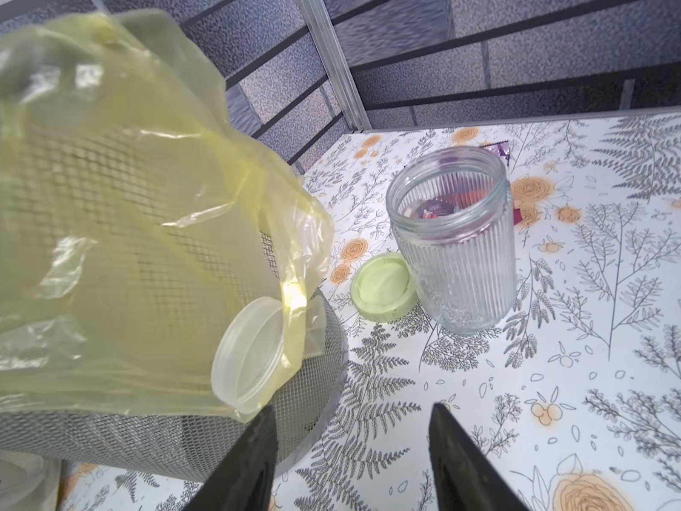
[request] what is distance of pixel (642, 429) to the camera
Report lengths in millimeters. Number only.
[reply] 170
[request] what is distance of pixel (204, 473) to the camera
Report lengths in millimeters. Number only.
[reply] 189
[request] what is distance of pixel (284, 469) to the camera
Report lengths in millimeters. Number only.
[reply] 244
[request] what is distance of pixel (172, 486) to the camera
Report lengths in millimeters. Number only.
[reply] 283
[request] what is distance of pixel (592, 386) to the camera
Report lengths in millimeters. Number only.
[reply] 193
